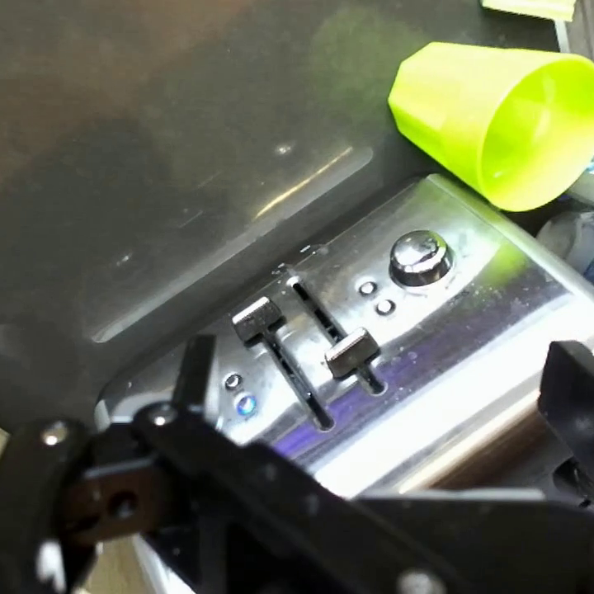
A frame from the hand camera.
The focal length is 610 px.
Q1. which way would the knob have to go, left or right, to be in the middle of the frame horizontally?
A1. left

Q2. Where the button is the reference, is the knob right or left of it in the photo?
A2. right

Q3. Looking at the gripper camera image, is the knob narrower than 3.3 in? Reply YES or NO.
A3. YES

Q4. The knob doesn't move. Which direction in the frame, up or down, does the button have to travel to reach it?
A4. up

